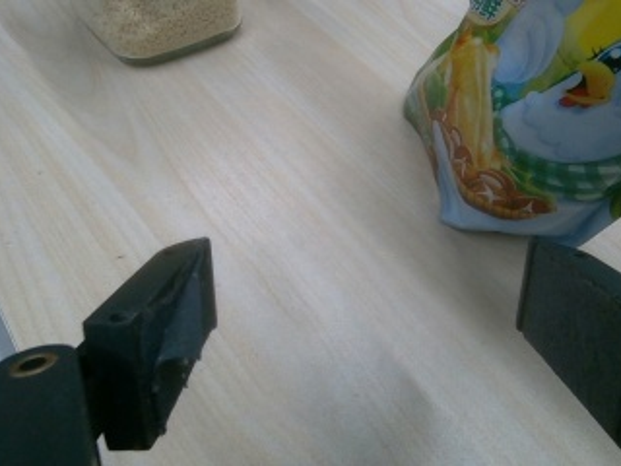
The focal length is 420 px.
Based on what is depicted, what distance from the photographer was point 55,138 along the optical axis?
0.180 metres

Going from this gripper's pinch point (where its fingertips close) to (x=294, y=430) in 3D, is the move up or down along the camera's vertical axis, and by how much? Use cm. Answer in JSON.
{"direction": "down", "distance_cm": 5.3}

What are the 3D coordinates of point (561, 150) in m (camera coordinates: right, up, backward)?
(0.071, 0.023, -0.115)

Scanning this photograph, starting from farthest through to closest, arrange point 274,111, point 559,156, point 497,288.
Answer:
point 274,111
point 497,288
point 559,156

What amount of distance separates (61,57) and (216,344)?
0.545ft

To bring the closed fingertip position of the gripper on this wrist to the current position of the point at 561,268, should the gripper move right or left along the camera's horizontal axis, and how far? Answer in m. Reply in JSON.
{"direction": "right", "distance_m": 0.037}

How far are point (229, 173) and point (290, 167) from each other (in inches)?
0.99

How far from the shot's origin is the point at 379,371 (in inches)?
5.42

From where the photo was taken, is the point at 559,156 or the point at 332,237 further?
the point at 332,237

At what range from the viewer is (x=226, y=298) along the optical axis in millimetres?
147

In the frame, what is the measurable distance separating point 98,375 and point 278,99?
163 mm

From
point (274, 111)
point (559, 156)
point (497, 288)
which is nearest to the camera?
point (559, 156)

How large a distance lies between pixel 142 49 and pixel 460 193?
0.519 feet

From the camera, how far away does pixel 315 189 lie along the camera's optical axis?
0.176m

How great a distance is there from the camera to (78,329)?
138mm

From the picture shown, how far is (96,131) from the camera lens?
18.4 cm

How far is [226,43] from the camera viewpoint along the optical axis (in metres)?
0.224

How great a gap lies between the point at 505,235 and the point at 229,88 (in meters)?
0.143

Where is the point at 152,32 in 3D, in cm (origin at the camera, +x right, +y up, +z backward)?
(-7.2, 9.2, -19.6)

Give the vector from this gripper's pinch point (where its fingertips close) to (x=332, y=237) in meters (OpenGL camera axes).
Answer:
(-0.005, 0.005, -0.052)

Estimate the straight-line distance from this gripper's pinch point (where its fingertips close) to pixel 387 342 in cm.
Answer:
4.6

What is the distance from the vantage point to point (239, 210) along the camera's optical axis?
0.167 meters

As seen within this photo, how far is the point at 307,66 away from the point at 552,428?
0.624 ft

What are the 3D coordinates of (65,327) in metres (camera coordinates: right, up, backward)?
(-0.079, -0.030, -0.138)

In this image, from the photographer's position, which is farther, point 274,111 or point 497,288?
point 274,111

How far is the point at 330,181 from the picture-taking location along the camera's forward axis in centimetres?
17.9

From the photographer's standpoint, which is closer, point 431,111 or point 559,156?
point 559,156
